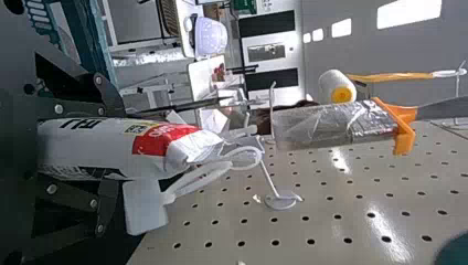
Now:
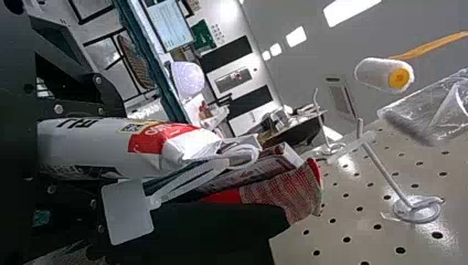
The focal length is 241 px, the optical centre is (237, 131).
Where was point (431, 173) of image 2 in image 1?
[317, 180]
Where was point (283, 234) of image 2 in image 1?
hidden
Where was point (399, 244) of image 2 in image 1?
[246, 217]
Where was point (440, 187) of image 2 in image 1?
[311, 191]
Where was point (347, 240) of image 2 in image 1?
[220, 204]
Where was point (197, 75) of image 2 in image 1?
[219, 37]
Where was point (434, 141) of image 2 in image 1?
[281, 147]
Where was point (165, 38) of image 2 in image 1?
out of view
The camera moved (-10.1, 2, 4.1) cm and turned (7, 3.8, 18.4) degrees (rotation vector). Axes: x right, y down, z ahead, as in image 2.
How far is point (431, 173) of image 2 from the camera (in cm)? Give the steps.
Same point in image 1: (317, 180)
Lens distortion: small
With the camera's turn undone = (317, 180) rotated by (-7, -3.8, -18.4) degrees = (318, 184)
Parallax in x = 318 - 431 = -113 px
Pixels from centre = 318 - 237 = 81 px
Depth = (focal length × move right - pixels from centre × move ahead) / parallax = (241 × (-10.1) - 81 × 4.1) / (-113) = (-2434.1 - 332.1) / (-113) = -2766.2 / (-113) = 24.5 cm
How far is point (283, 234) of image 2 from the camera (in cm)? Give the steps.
Same point in image 1: hidden, so can't triangulate
Depth by eye ≈ 25.3 cm
